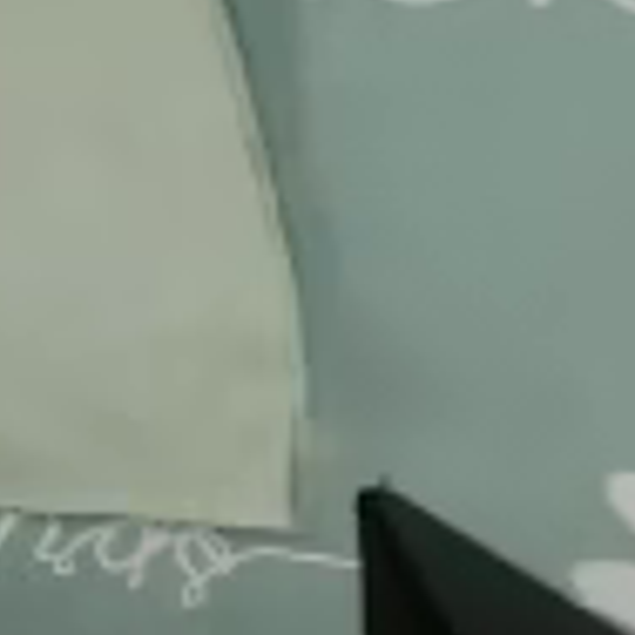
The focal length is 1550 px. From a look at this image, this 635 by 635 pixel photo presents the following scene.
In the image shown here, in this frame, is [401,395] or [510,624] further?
[401,395]

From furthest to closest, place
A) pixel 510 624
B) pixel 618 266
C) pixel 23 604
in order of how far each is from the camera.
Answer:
pixel 23 604
pixel 618 266
pixel 510 624

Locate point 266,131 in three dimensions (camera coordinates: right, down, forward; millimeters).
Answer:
(-8, -31, 256)

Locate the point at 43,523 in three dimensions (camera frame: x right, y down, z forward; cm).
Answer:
(-5.6, 4.2, 31.7)

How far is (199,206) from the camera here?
26.7 centimetres

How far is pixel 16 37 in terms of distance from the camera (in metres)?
0.261

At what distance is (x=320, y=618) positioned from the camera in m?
0.305

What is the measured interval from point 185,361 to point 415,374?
43 millimetres

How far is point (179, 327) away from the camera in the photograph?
0.922 feet

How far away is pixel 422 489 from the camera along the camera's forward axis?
0.282 m

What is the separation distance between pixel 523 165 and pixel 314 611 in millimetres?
105

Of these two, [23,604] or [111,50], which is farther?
[23,604]

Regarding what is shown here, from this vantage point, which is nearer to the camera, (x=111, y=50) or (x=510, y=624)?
(x=510, y=624)

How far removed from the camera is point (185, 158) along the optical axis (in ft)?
0.863

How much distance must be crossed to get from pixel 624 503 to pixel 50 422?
10.8 cm

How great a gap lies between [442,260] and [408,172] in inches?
0.64

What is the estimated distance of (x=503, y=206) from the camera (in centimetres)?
25.0

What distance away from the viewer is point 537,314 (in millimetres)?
258

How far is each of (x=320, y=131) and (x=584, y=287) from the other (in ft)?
0.159

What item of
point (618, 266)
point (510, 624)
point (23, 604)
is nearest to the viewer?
point (510, 624)

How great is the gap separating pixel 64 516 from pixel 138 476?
0.024 m

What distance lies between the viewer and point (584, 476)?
0.887 feet

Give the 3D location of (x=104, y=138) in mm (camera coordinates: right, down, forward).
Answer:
(-37, -31, 266)
